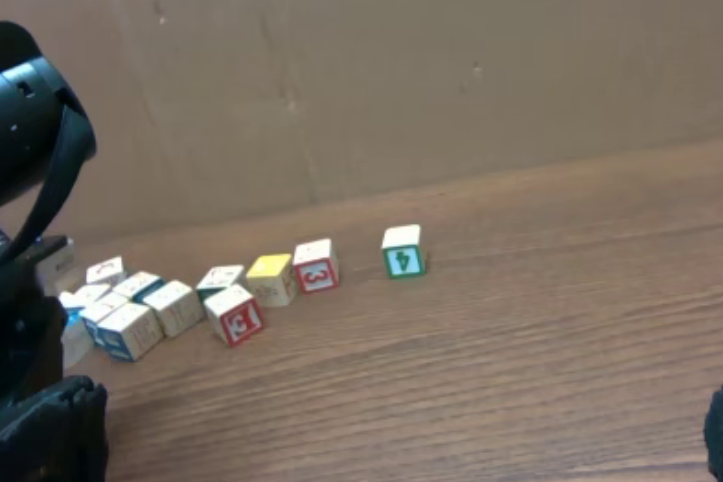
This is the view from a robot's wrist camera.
If the robot picked up the yellow cube at pixel (269, 276), would it need to carry it left or right to reach the green-faced cube at pixel (403, 258)?
right
Looking at this image, is the red-lettered cube at pixel (313, 258) to the left of the gripper?
yes
Quick check: if the gripper pushes 60 centimeters straight ahead, do the fingertips stop short of the yellow cube at pixel (269, 276)?
no
